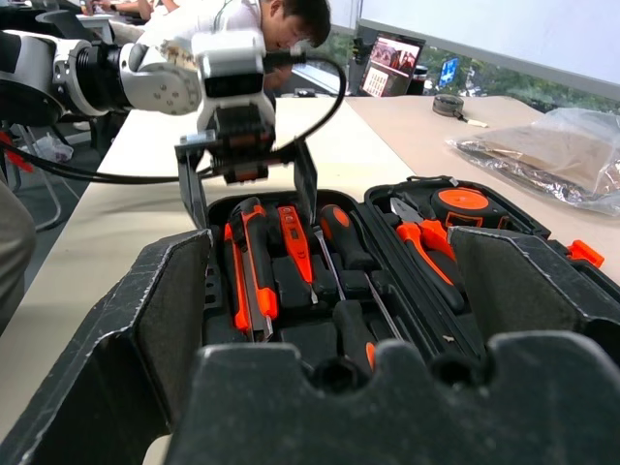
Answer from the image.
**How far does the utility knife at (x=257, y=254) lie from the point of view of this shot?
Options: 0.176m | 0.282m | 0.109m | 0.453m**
0.282m

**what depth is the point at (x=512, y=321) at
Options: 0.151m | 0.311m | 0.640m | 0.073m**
0.073m

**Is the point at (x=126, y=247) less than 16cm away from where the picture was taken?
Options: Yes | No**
No

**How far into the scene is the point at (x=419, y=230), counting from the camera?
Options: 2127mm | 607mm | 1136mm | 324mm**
324mm

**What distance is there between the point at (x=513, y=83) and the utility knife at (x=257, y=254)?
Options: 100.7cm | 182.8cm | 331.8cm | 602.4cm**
100.7cm

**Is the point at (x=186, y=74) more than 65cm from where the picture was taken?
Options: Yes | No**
No

